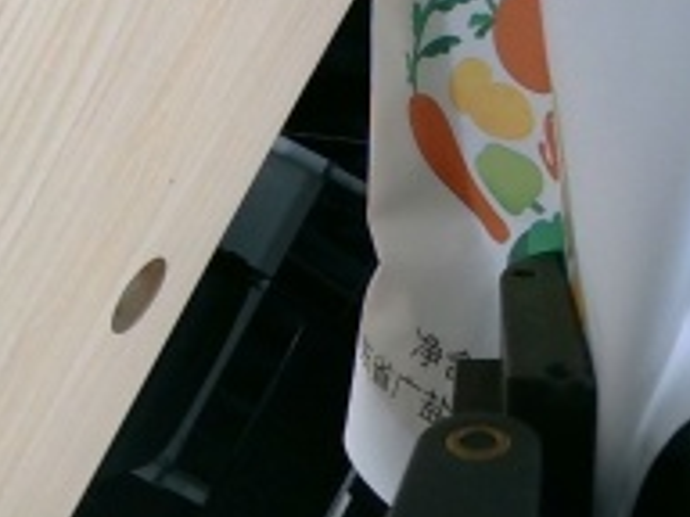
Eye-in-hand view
Prompt: What distance separates the point at <663, 260> from the camera, in mm?
Response: approximately 67 millimeters

Prompt: Distance of the point at <519, 159> from the lens, in mm?
Response: approximately 104 millimeters

Prompt: If you stretched a string from the point at <228, 163> straight to the point at <12, 127>, how long would it be, in mm?
Response: approximately 204 millimeters

Prompt: What distance separates the point at <501, 256> from the camera, in mm?
Response: approximately 116 millimeters

Prompt: The point at <271, 231> — depth, in mm?
Response: approximately 1736 millimeters

Prompt: Kindly provide the distance between the point at <519, 159> and the point at <70, 303>. I need it in mm.
Response: approximately 335 millimeters

